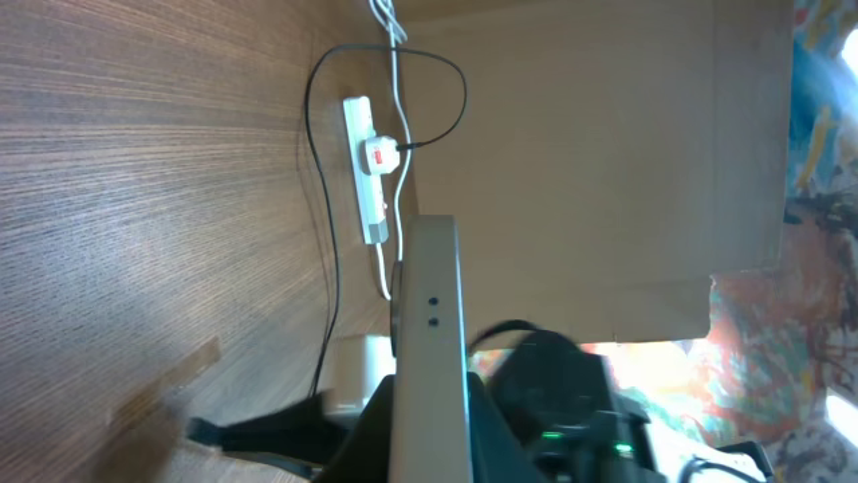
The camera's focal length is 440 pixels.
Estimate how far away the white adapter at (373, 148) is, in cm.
60.9
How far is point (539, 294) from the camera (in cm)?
102.1
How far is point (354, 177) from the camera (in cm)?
58.9
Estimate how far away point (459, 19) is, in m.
0.887
